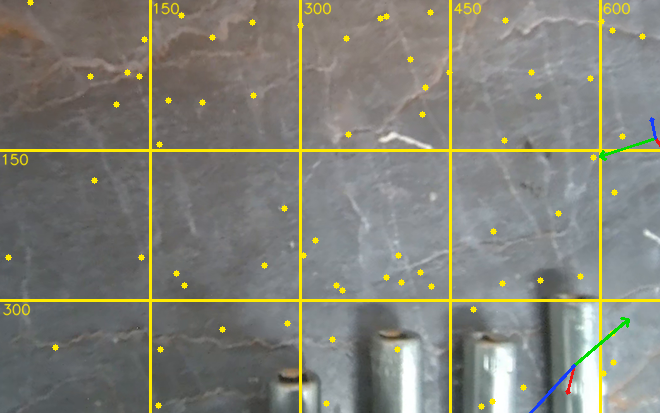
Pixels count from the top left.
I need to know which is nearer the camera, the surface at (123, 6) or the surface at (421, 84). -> the surface at (123, 6)
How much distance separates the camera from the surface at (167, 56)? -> approximately 94 mm
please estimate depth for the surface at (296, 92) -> approximately 104 mm
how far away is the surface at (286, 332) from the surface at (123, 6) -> approximately 80 mm
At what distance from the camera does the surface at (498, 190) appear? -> approximately 121 mm
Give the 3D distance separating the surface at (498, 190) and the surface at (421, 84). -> approximately 34 mm
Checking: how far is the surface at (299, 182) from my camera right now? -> approximately 104 mm
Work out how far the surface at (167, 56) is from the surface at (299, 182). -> approximately 41 mm
